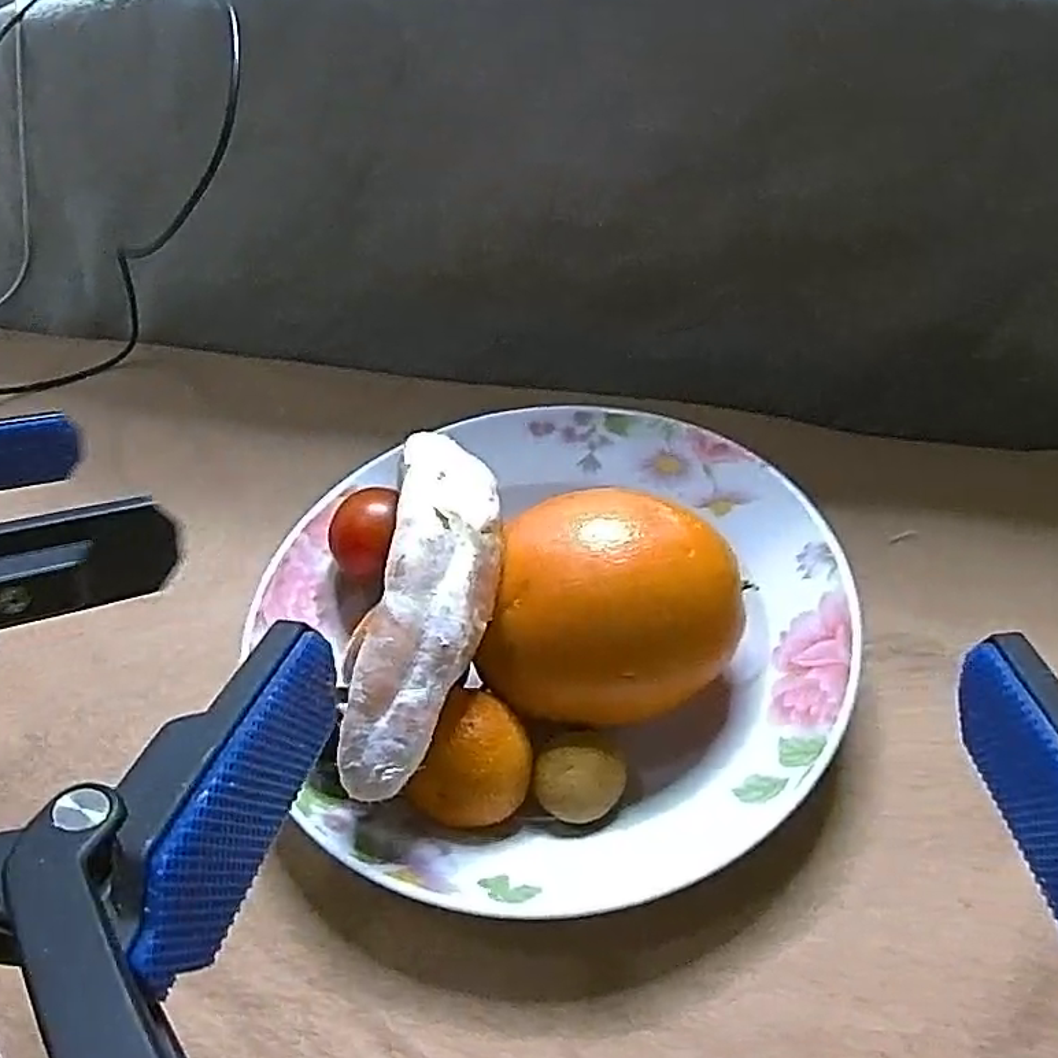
Suppose I rotate this shot 90° counterclockwise to make it portrait. Will the red tomato at (365, 532) sit lower or higher in the frame than the small brown fruit at (581, 779)?
Answer: lower
Leave the rightmost of the two items and take the other. Which one gets taken, the small brown fruit at (581, 779) or the red tomato at (365, 532)?
Answer: the red tomato
Starting a slow upward pan at the bottom of the picture, which would a viewer see before the other: the small brown fruit at (581, 779) or the red tomato at (365, 532)?
Answer: the small brown fruit
